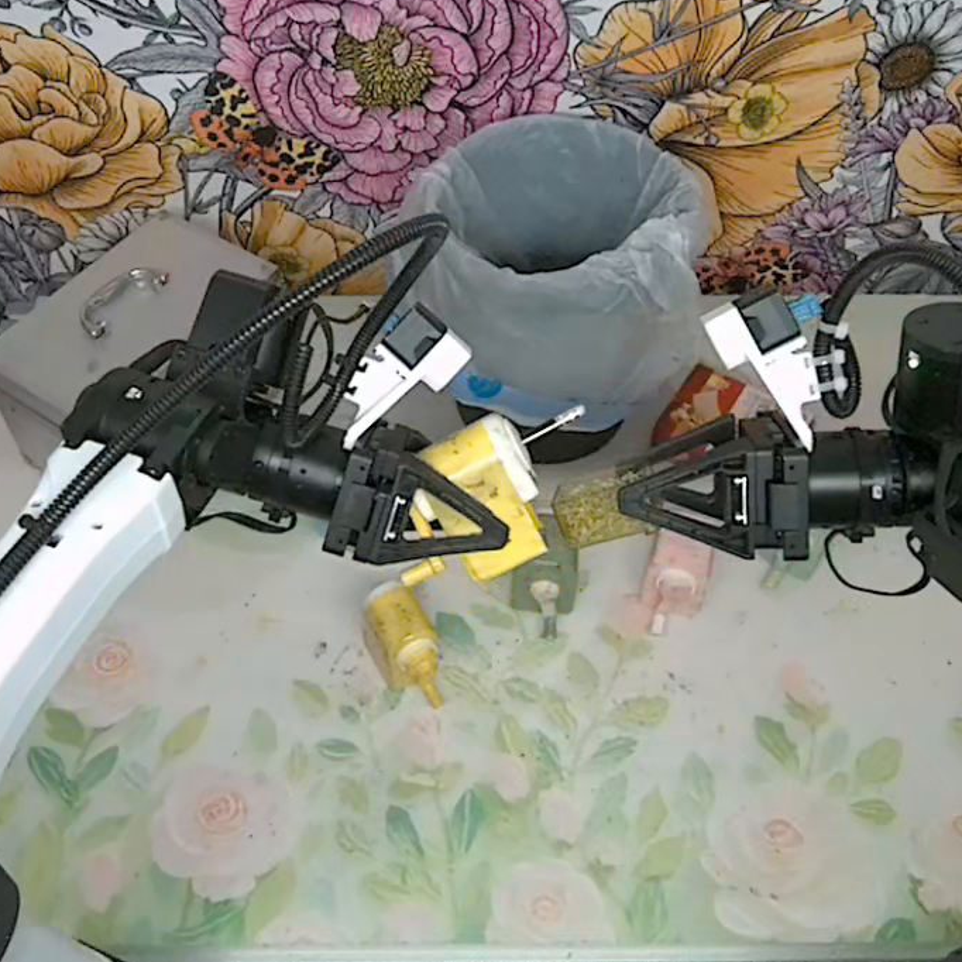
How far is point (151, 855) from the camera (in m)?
0.85
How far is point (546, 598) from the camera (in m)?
0.94
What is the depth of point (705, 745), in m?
0.91
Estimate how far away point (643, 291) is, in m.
0.88
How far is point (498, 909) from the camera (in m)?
0.83
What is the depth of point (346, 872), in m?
0.84
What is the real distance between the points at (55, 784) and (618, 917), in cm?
46.7
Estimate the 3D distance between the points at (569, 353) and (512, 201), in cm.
20.5
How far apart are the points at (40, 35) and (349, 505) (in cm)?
66.1
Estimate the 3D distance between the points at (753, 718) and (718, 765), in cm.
5.6
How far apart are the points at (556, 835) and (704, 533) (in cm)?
38.2
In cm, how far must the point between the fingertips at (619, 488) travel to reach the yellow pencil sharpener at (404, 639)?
31.3
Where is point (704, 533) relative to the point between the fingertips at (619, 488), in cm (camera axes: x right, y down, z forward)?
4.2, 2.2, -3.9
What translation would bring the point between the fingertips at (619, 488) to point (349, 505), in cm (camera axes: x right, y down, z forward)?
-15.9, 0.7, -3.6
